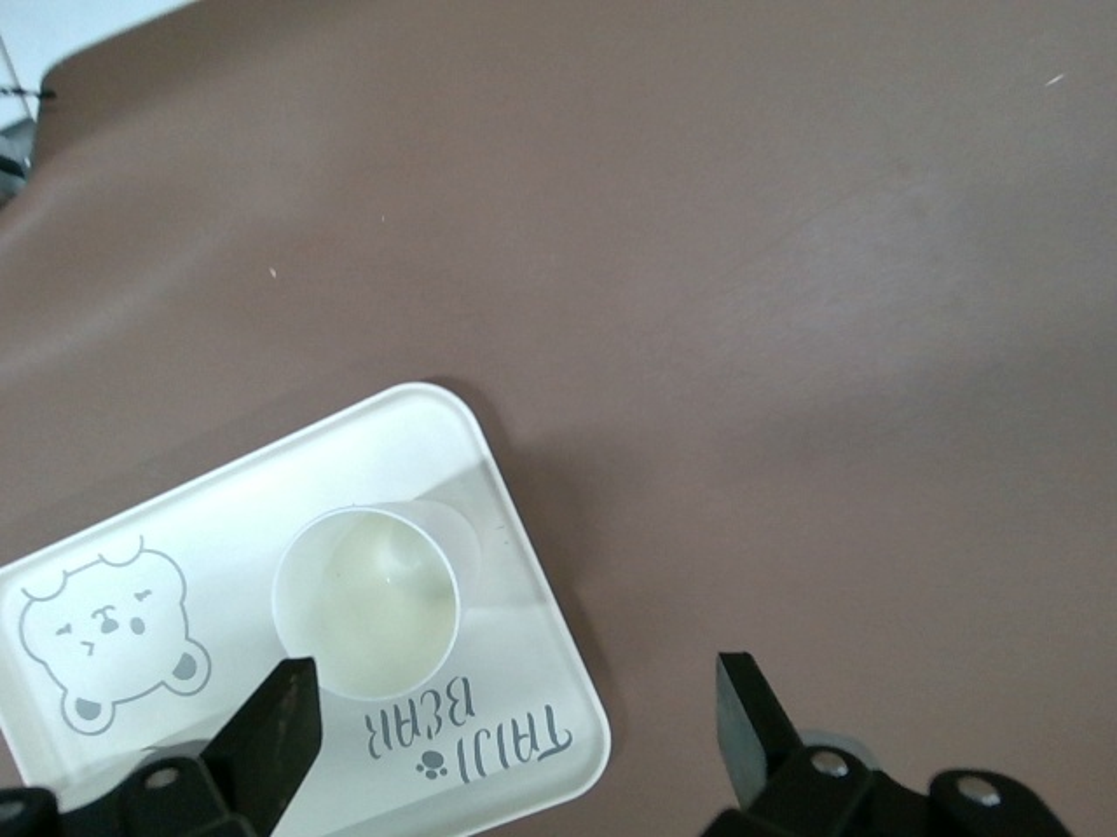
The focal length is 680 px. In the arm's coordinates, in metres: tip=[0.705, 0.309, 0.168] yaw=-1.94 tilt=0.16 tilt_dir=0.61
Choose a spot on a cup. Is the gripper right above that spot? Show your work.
Cup: pixel (374, 576)
Spot straight below the gripper: (585, 531)
Offset right in the image: about -0.108 m
Offset up in the image: about -0.023 m
Image right, in the arm's axes = (cos(yaw), sin(yaw)) = (cos(-1.94), sin(-1.94)) = (-0.361, -0.933)
Image up, in the arm's axes = (-sin(yaw), cos(yaw)) = (0.933, -0.361)
Move = offset right * image right + offset up * image up = -0.108 * (-0.361, -0.933) + (-0.023) * (0.933, -0.361) = (0.018, 0.109) m
Target = tip + move = (0.705, 0.309) + (0.018, 0.109) = (0.723, 0.418) m
Distance to move = sqrt(0.018^2 + 0.109^2) = 0.110 m
Lined up (within 0.02 m)? 0.110 >= 0.02, so no
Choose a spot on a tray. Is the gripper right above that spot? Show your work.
Tray: pixel (137, 632)
Spot straight below the gripper: (585, 531)
Offset right in the image: about -0.244 m
Offset up in the image: about -0.058 m
Image right, in the arm's axes = (cos(yaw), sin(yaw)) = (cos(-1.94), sin(-1.94)) = (-0.361, -0.933)
Image up, in the arm's axes = (-sin(yaw), cos(yaw)) = (0.933, -0.361)
Move = offset right * image right + offset up * image up = -0.244 * (-0.361, -0.933) + (-0.058) * (0.933, -0.361) = (0.034, 0.249) m
Target = tip + move = (0.705, 0.309) + (0.034, 0.249) = (0.739, 0.558) m
Distance to move = sqrt(0.034^2 + 0.249^2) = 0.251 m
Lined up (within 0.02 m)? 0.251 >= 0.02, so no
